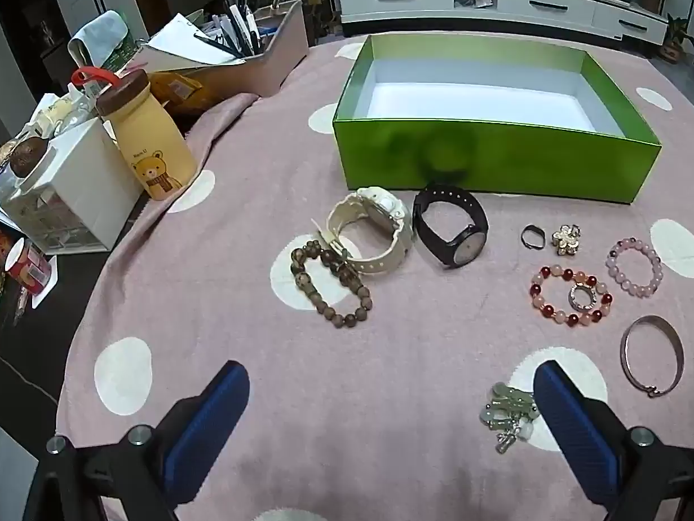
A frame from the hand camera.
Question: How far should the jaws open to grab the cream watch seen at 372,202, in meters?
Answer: 0.058 m

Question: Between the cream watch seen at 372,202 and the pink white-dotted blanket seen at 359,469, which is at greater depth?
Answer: The cream watch

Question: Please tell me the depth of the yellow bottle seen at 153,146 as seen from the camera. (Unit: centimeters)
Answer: 27.8 cm

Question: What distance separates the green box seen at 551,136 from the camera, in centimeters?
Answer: 22.9 cm

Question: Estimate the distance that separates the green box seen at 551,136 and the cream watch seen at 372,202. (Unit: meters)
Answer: 0.144 m

